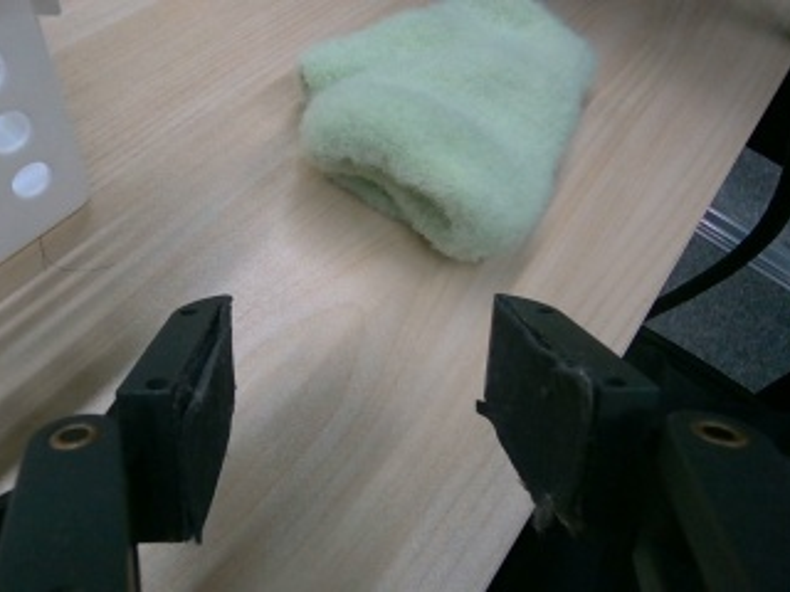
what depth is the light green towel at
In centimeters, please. It's about 14.5 cm away.
